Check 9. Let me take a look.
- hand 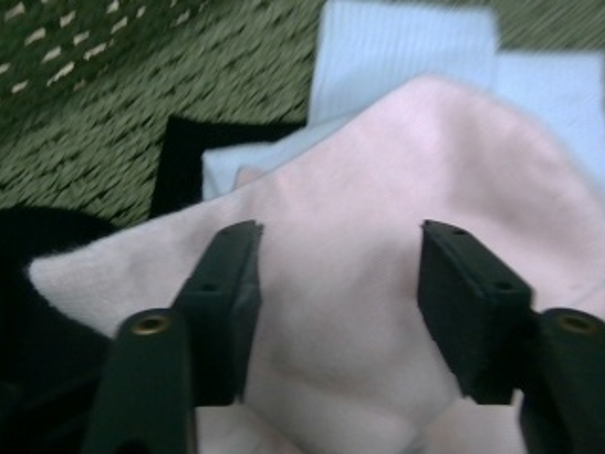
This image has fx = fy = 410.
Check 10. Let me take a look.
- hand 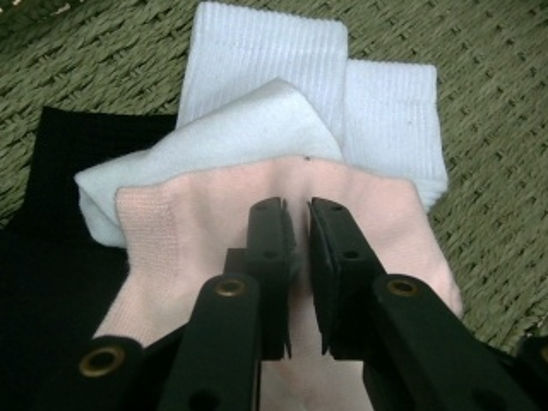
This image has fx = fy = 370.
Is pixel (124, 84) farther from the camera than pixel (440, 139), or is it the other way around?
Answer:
pixel (440, 139)
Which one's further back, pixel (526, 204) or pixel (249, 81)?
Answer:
pixel (526, 204)
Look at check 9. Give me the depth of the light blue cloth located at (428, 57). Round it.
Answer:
roughly 16 centimeters
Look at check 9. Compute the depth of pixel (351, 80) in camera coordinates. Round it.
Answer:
roughly 16 centimeters
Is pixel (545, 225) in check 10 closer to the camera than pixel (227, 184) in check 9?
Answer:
no
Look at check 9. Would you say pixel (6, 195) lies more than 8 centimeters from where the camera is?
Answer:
yes
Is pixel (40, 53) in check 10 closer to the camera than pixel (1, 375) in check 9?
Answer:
no
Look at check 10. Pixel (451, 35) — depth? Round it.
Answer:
roughly 21 centimeters
